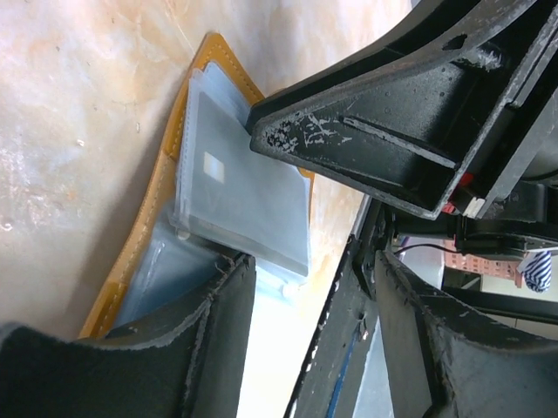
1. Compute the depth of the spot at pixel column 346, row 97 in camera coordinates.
The camera is 13.4cm from the spot at pixel column 346, row 97.
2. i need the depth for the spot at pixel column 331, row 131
Roughly 14.1cm.
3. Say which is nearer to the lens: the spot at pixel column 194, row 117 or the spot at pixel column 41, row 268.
The spot at pixel column 41, row 268, by the look of it.
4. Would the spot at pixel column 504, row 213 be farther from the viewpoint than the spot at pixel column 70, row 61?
Yes.
